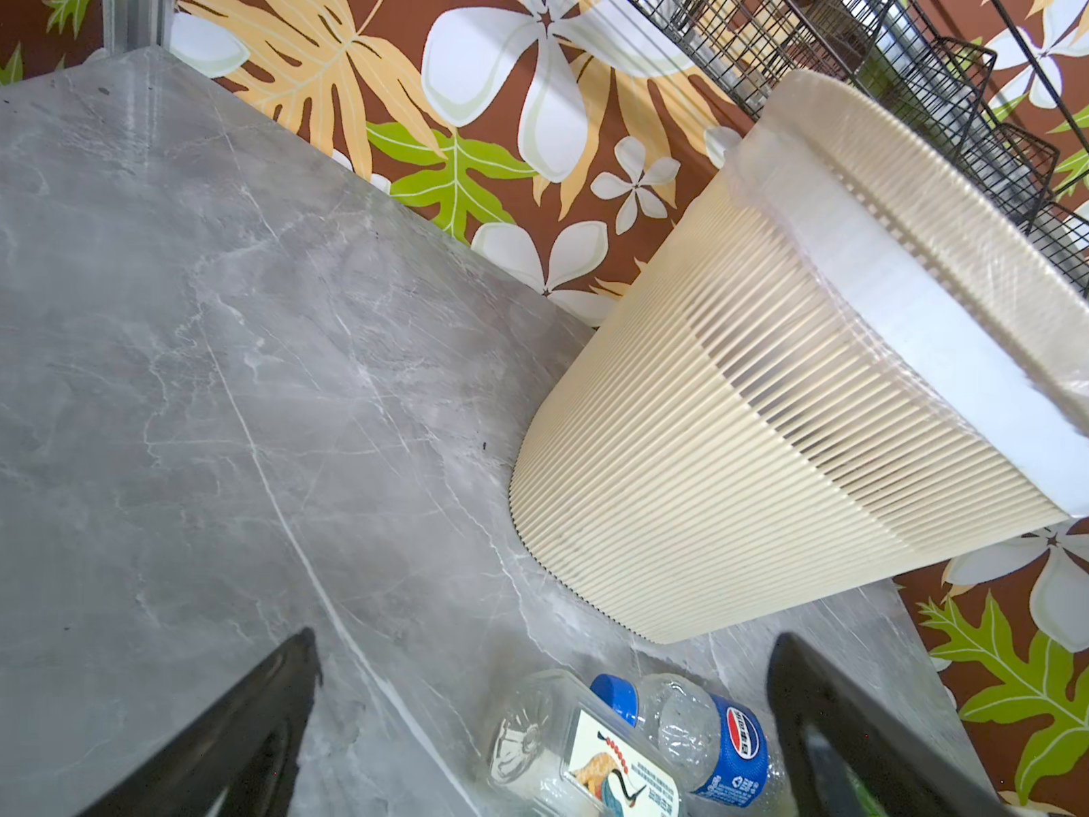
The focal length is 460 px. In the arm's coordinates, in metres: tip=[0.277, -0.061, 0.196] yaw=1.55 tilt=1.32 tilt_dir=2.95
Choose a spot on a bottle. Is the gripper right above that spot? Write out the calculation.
Bottle: pixel (703, 730)
Where the gripper would land: (293, 802)
Gap right in the image ≈ 0.210 m
Gap up in the image ≈ 0.037 m
Image right, in the arm's axes = (cos(yaw), sin(yaw)) = (cos(1.55), sin(1.55)) = (0.021, 1.000)
Image up, in the arm's axes = (-sin(yaw), cos(yaw)) = (-1.000, 0.021)
Move = gap right × image right + gap up × image up = 0.210 × (0.021, 1.000) + 0.037 × (-1.000, 0.021) = (-0.033, 0.211) m
New position = tip + move = (0.277, -0.061) + (-0.033, 0.211) = (0.244, 0.150) m
Length of the move = √((-0.033)² + 0.211²) = 0.214 m
Lined up (within 0.02 m)? 0.214 ≥ 0.02, so no
